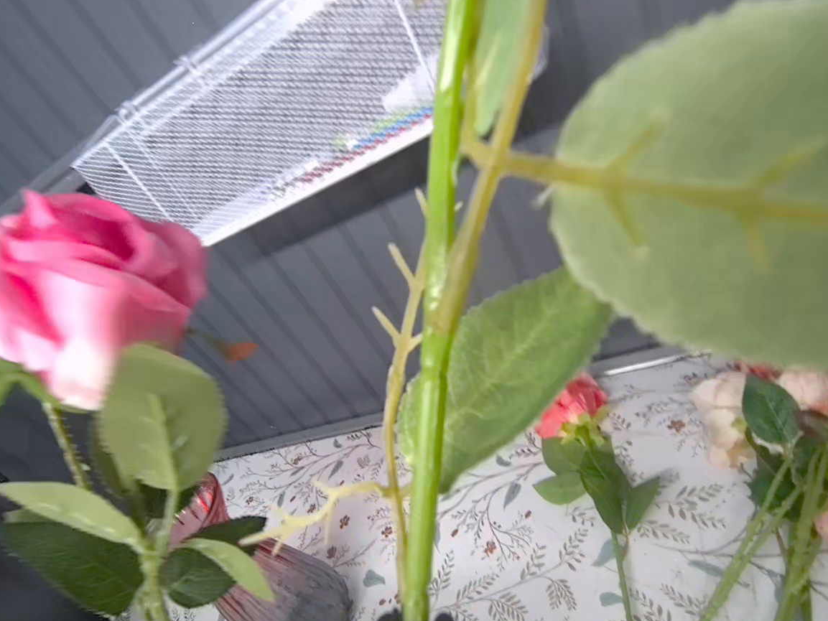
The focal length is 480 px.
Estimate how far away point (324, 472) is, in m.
0.72
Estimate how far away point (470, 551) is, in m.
0.52
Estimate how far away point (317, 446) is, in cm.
76.9
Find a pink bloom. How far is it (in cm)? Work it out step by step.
Location: (77, 280)
Opposite edges: (9, 360), (116, 206)
Span in pixels = √((116 − 9)² + (360 − 206)²) = 188 px
True span ≈ 5.0 cm
Depth = focal length × true span ÷ span in pixels = 480 × 5.0 ÷ 188 = 12.8 cm
